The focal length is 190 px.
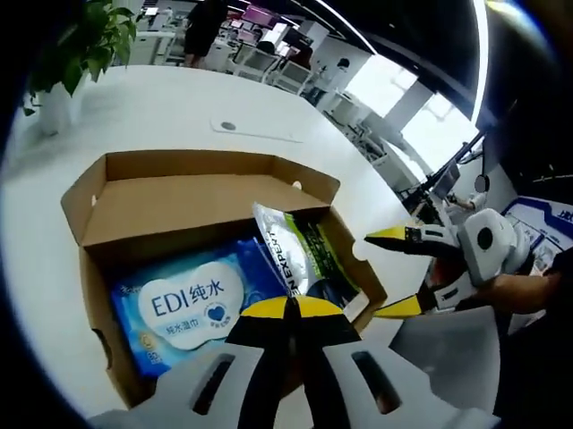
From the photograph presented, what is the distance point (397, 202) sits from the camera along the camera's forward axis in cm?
74.1

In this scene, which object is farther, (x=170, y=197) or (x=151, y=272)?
(x=170, y=197)

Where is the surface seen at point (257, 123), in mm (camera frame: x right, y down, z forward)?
(-106, -262, 505)

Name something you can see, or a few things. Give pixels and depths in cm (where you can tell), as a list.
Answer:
- round white table (161, 107): 33.5 cm
- blue EDI wipes pack (179, 299): 13.8 cm
- brown cardboard shoe box (179, 166): 23.8 cm
- grey mesh chair (448, 357)
- potted plant (81, 40)

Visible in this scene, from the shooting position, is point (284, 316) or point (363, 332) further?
point (363, 332)

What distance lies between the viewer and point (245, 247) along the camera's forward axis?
18.6 centimetres

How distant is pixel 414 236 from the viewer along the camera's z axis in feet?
0.601

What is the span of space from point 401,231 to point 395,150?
2351 millimetres

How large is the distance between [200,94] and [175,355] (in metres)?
0.654

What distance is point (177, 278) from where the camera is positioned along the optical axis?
0.484 ft

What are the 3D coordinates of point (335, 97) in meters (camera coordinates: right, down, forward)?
(1.079, -2.980, 4.164)

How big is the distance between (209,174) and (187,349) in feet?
0.812

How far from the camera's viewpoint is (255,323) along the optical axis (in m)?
0.076

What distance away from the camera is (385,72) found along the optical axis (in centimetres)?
388.9

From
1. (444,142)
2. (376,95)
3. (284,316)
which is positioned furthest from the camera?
(376,95)

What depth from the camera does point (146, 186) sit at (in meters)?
0.184

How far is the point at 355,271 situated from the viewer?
23.6cm

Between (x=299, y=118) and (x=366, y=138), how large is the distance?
135.90 inches
